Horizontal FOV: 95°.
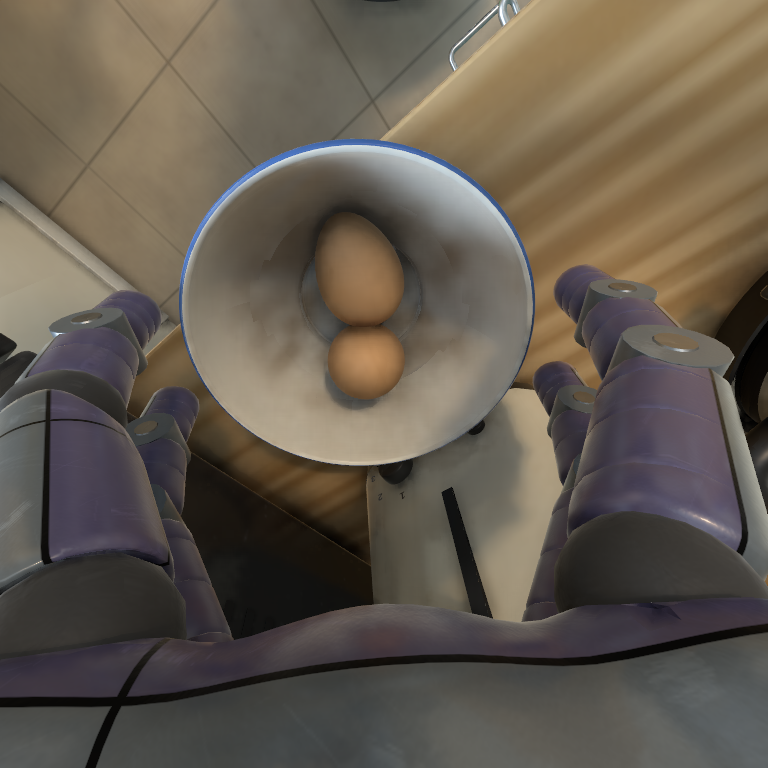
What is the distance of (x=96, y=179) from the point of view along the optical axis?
2.992ft

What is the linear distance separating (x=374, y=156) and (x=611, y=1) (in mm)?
132

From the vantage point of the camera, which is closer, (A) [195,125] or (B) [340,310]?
(B) [340,310]

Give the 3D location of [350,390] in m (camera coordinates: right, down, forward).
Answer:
(-0.017, 0.003, 0.176)

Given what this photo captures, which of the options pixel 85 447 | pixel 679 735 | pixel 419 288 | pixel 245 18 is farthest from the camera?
pixel 245 18

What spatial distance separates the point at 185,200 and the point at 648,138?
43.08 inches

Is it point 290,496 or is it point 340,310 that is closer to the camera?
point 340,310

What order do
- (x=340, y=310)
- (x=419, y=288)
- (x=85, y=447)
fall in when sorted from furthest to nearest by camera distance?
1. (x=419, y=288)
2. (x=340, y=310)
3. (x=85, y=447)

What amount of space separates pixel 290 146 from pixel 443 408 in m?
0.980

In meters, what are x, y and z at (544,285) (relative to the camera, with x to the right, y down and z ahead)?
(0.099, -0.060, 0.215)

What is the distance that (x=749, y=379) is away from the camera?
236mm

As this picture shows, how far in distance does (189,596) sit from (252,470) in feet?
0.700

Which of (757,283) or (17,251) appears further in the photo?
(17,251)

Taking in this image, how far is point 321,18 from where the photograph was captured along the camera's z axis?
30.60 inches

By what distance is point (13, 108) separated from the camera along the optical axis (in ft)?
2.703

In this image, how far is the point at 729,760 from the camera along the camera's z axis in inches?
0.93

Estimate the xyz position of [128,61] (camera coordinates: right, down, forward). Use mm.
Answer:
(-579, -731, 793)

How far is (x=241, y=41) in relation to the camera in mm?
788

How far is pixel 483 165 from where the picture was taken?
0.177m

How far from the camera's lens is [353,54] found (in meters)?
0.814

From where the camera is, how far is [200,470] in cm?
24.8

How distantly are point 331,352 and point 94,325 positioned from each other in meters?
0.096

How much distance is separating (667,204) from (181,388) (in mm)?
270
